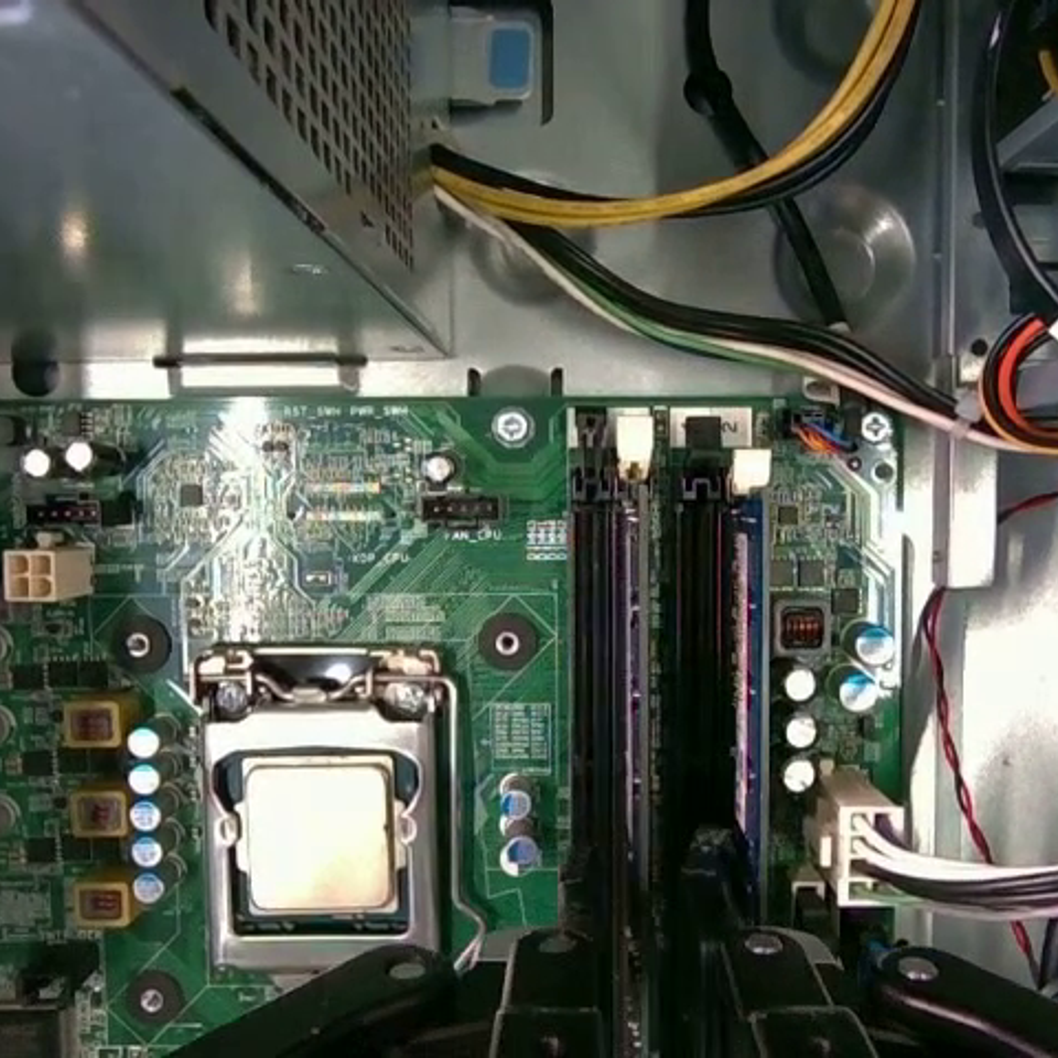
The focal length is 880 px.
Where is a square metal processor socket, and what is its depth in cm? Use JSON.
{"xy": [316, 854], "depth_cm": 17.5}
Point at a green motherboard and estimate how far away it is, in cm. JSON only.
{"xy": [95, 556], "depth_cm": 17.6}
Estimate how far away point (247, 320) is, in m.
0.141
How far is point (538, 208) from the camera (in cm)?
15.0
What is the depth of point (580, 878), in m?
0.139
